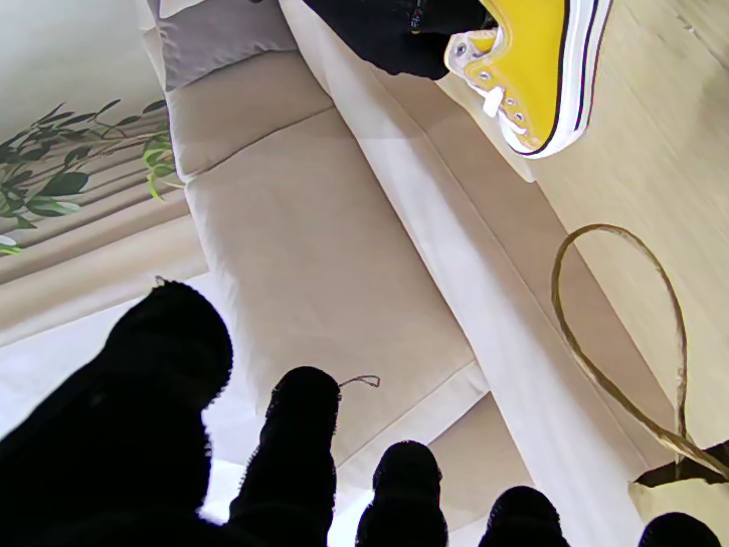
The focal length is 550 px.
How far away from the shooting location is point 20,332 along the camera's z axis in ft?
1.843

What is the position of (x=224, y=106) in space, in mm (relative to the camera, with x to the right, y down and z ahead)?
(-177, -211, 692)

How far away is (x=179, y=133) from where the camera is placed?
66.2cm

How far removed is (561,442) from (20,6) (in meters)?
1.069

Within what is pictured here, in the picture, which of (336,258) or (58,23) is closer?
(336,258)

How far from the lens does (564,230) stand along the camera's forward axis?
53.3 cm

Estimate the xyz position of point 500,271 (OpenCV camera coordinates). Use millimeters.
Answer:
(126, -1, 518)

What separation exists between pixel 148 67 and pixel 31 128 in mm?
188

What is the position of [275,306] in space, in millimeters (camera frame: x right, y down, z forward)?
(-90, 33, 547)

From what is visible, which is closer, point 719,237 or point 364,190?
point 719,237

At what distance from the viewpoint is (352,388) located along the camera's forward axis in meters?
0.520

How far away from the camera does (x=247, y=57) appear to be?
0.754 m

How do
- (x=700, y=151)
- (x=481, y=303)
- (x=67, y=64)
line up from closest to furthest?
(x=700, y=151) → (x=481, y=303) → (x=67, y=64)

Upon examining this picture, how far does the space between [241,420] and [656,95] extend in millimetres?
432

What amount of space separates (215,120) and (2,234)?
0.929 ft

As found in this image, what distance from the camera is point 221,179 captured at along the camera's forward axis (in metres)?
0.613

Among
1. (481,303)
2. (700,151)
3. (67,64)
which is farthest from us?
(67,64)

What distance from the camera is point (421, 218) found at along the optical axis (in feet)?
1.853

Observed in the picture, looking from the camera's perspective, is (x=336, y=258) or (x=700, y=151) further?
(x=336, y=258)

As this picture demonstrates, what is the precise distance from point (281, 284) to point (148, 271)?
6.06 inches

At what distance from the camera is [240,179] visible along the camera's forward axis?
2.007 feet

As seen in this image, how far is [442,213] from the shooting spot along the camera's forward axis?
0.552 m

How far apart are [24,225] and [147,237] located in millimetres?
158
